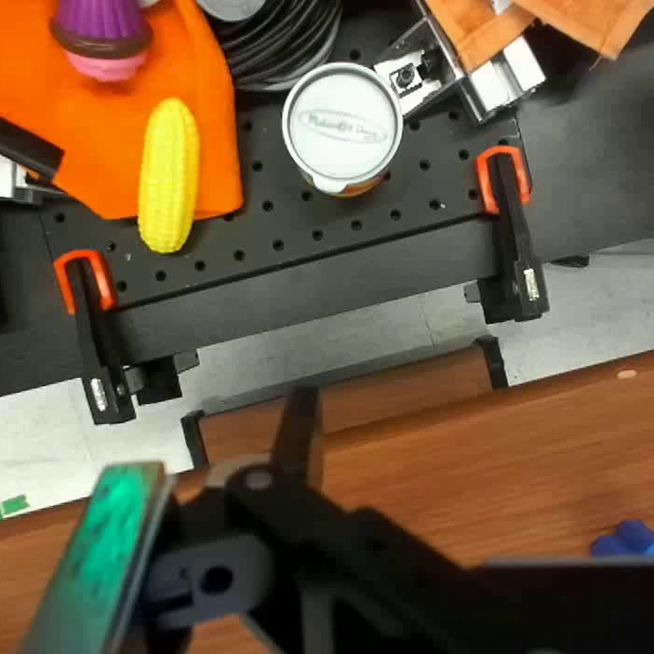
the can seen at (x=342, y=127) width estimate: 6.7 centimeters.
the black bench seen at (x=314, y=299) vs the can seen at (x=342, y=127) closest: The can.
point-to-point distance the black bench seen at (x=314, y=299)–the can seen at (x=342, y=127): 11.4 centimeters.
